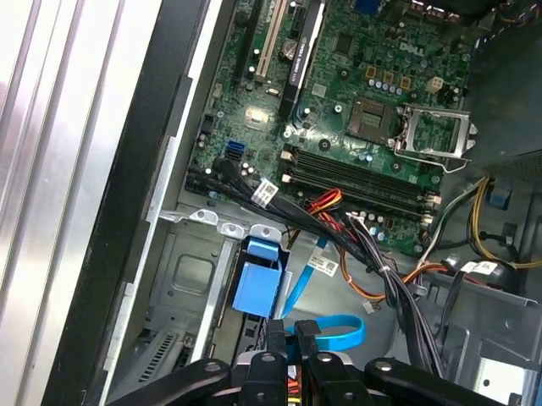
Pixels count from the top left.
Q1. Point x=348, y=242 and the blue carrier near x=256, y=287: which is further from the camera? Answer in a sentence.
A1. Out of point x=348, y=242 and the blue carrier near x=256, y=287, the one further from the camera is point x=348, y=242.

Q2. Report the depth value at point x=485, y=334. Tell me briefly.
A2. The scene depth at point x=485, y=334 is 229 mm.

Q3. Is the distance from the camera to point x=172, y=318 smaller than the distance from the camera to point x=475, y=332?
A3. No.

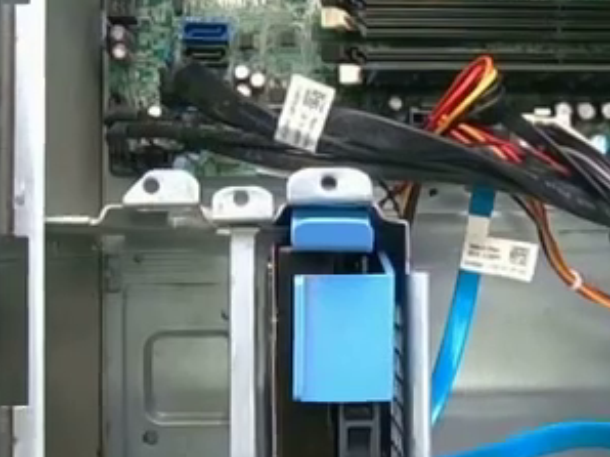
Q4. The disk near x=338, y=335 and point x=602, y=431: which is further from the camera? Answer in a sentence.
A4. Out of the disk near x=338, y=335 and point x=602, y=431, the one further from the camera is point x=602, y=431.

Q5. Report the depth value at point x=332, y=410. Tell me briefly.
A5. The scene depth at point x=332, y=410 is 172 mm.

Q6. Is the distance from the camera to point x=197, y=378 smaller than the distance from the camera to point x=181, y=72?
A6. No.

